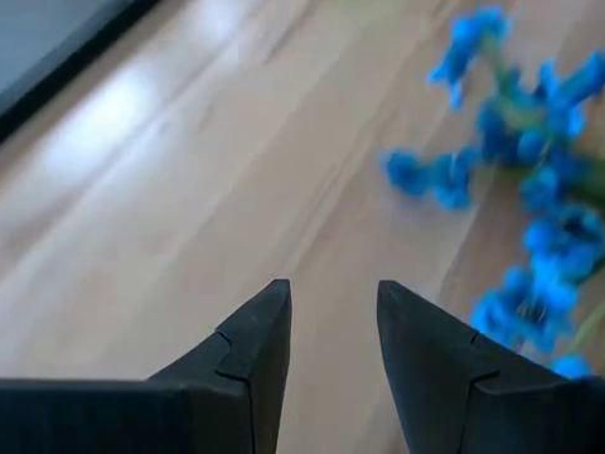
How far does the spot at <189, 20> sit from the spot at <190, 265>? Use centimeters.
23.9 centimeters
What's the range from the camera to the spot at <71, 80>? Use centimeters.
33.8 centimeters
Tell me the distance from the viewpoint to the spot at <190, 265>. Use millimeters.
239 millimeters
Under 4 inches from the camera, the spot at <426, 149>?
No
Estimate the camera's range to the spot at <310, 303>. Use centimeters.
21.8 centimeters
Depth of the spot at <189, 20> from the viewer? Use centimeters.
35.9 centimeters
